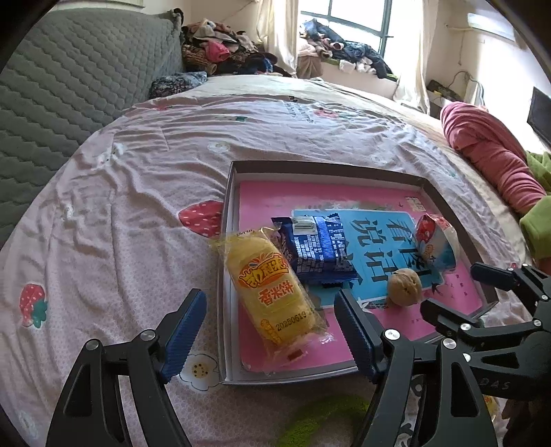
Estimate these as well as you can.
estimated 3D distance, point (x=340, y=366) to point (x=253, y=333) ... 7.1 cm
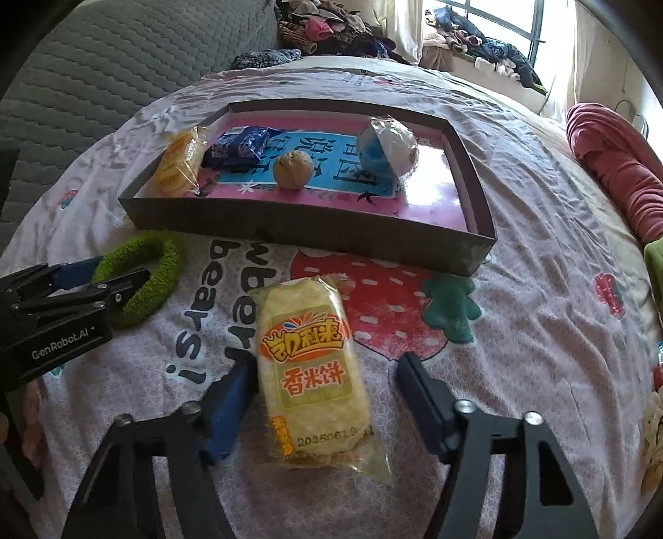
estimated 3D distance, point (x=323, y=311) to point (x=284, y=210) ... 7.3 cm
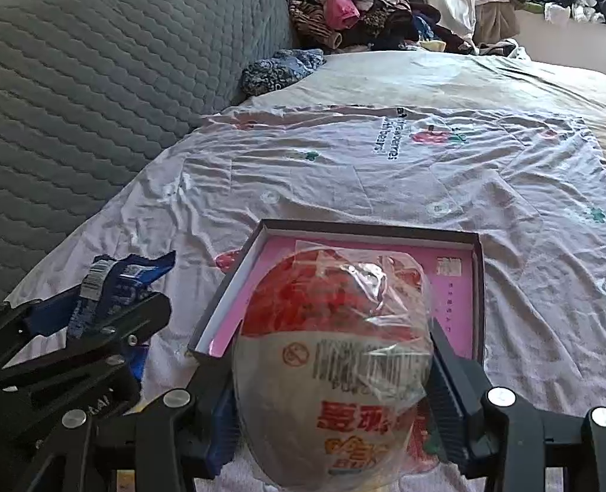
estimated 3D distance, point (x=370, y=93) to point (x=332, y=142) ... 37.0 cm
